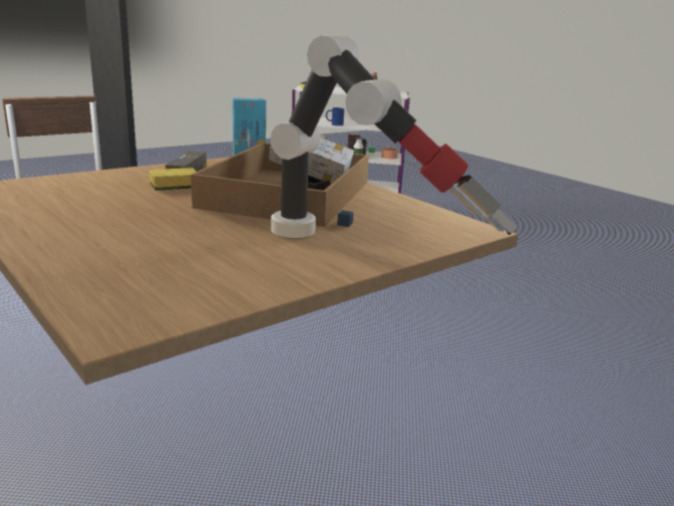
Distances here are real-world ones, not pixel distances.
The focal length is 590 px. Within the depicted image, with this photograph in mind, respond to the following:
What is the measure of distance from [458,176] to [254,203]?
489mm

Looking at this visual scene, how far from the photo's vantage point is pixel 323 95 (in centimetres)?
105.4

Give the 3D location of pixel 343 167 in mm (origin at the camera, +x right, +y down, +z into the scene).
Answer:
(16, -206, 1424)

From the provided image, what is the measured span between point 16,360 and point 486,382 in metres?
1.82

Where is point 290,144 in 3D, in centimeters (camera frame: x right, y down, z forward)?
(-8.5, -19.9, 109.1)

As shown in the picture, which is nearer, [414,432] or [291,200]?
[291,200]

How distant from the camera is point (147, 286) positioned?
0.93 meters

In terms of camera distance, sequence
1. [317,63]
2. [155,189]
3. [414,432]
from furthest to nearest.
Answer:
[414,432]
[155,189]
[317,63]

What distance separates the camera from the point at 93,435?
1937 mm

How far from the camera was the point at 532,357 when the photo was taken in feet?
8.25

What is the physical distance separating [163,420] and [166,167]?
949 mm

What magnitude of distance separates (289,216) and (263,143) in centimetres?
54.2

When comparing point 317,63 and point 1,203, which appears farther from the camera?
point 1,203

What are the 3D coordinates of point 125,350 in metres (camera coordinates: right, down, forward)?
(-0.262, 0.122, 0.749)

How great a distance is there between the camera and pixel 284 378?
228.1 centimetres

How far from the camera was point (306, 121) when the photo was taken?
3.542 ft

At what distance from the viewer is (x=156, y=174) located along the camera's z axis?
1.42m

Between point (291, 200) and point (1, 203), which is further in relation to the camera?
point (1, 203)

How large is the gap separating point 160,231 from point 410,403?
4.344ft

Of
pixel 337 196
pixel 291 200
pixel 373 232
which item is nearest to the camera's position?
pixel 291 200

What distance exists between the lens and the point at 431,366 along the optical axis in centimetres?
240.9

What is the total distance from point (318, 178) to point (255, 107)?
12.50 inches

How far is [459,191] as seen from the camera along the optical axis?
3.239 ft
